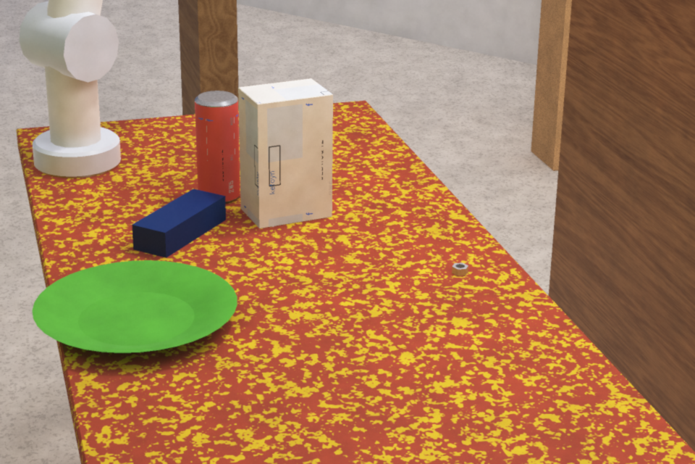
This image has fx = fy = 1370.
the plate near 135,306 distance from viewpoint:
4.8 ft
true distance the block near 179,222 to the box near 286,152:
0.5 ft
distance camera to the nut near 460,269:
5.0 ft
the block near 179,222 distance from lens:
5.2 ft
the box near 286,152 depth:
5.3 ft
the nut near 460,269–the plate near 135,306 distance:
1.2 ft
pixel 265,47 depth from viewpoint:
15.2 ft
shallower of pixel 172,127 and pixel 276,155:
Pixel 276,155
